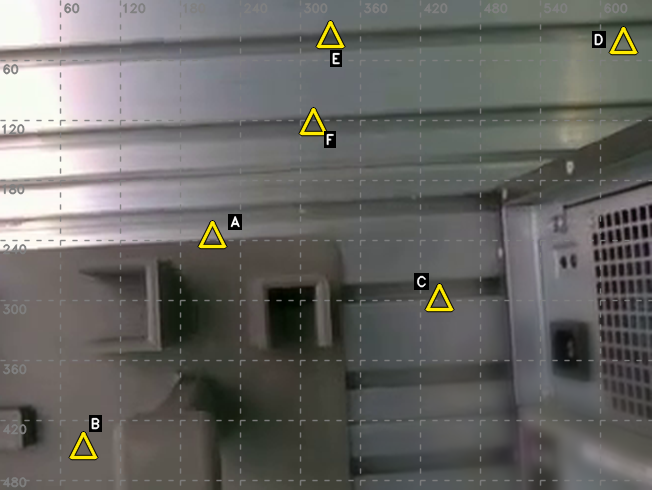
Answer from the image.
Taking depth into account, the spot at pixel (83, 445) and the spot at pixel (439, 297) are 0.177m apart.
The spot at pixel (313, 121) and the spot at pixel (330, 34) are 0.042m apart.
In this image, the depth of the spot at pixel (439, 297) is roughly 0.372m.
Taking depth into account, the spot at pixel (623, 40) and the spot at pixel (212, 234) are 0.216m apart.
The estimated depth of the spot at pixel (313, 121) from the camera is 0.370m.
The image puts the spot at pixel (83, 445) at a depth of 0.340m.
